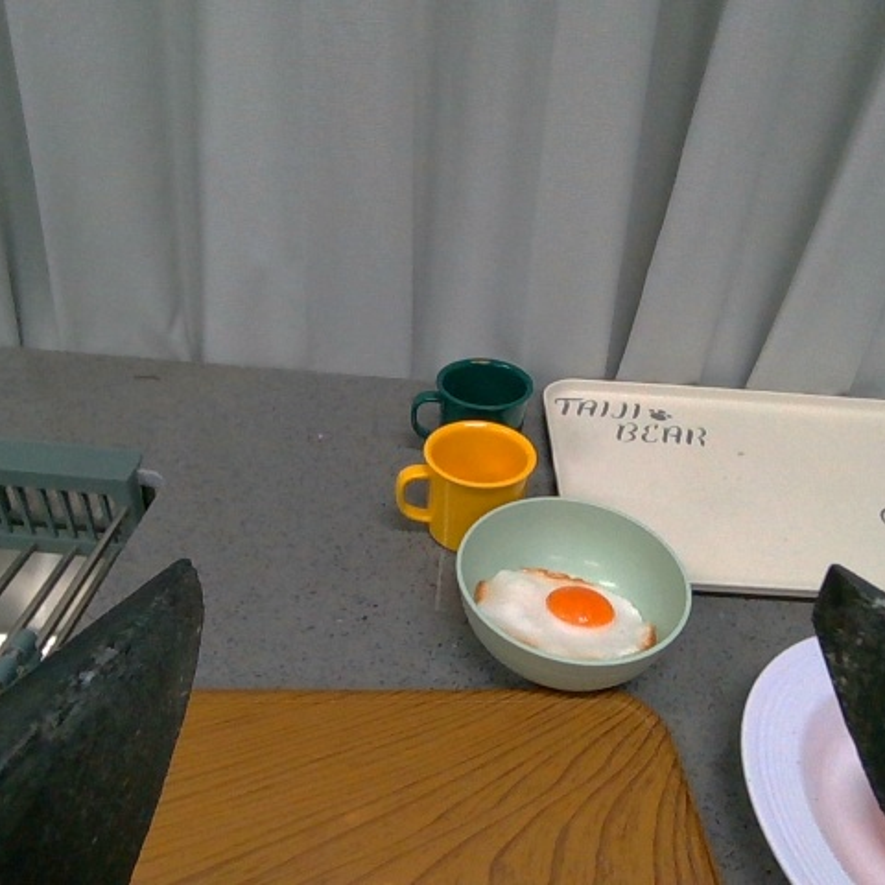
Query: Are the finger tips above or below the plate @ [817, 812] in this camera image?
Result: Above.
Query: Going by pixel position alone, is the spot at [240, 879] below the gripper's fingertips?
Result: Yes.
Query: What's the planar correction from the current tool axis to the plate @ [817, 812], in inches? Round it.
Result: Right by 7 inches and down by 10 inches.
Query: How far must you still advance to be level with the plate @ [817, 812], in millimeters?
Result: 134 millimeters.
